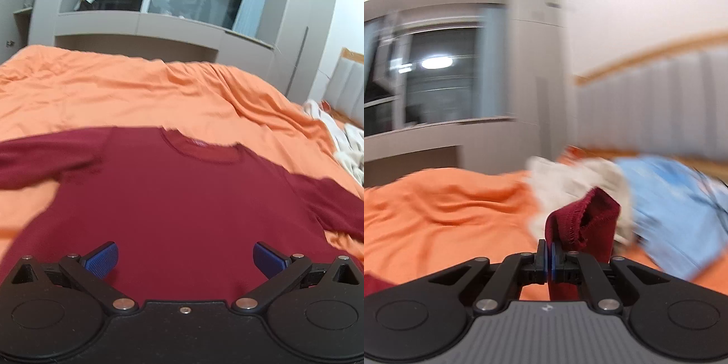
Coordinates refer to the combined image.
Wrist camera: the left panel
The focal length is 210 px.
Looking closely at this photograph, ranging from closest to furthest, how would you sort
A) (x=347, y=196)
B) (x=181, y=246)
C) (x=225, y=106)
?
(x=181, y=246) → (x=347, y=196) → (x=225, y=106)

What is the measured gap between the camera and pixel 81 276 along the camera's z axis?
7.4 centimetres

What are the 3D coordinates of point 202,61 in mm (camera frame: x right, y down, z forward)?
(164, -1014, 1544)

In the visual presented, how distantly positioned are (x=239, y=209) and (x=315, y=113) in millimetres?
826

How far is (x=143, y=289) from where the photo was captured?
16.4 cm

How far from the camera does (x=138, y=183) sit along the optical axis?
27.0 cm

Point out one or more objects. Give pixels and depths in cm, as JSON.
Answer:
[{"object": "orange bedcover", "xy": [99, 92], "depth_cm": 58.2}, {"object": "dark red long-sleeved shirt", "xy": [172, 201], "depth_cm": 25.1}]

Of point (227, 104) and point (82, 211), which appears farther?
point (227, 104)

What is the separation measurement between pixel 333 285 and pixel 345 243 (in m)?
0.32

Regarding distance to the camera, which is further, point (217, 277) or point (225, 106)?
point (225, 106)

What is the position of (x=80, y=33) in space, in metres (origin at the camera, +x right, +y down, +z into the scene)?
(-0.780, -1.151, 1.164)

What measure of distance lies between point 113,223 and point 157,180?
9.4 cm

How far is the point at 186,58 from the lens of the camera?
1522 millimetres

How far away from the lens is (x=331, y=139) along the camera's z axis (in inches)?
24.15

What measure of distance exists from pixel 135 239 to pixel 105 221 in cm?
3.9

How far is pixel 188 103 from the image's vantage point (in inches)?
24.62

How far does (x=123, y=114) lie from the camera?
1.520 ft

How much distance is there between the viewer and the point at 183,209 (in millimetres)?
244
